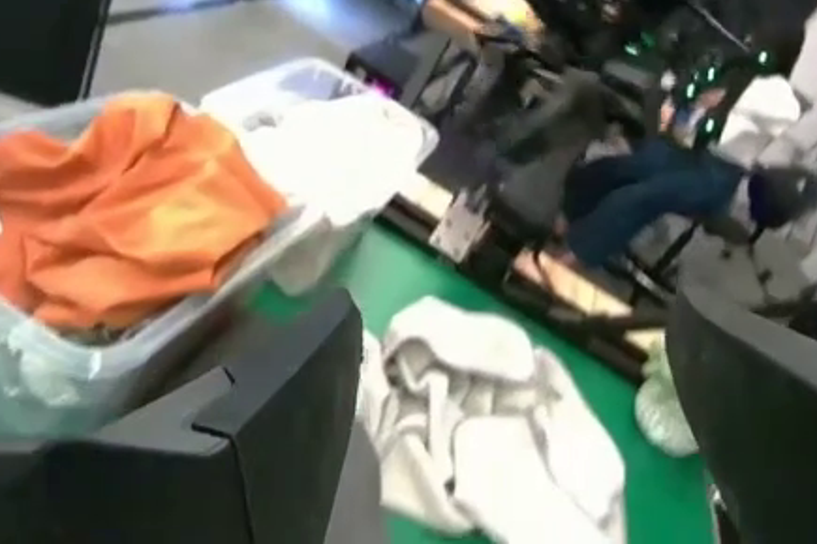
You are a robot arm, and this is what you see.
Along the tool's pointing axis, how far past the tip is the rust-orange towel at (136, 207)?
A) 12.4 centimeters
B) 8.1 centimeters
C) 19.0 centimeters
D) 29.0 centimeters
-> D
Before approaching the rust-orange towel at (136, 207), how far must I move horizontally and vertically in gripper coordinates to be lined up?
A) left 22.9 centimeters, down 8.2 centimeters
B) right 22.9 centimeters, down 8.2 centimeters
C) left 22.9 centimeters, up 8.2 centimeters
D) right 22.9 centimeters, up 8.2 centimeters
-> A
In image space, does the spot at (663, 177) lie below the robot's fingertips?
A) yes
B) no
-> B
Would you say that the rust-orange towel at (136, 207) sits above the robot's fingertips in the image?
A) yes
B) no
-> A
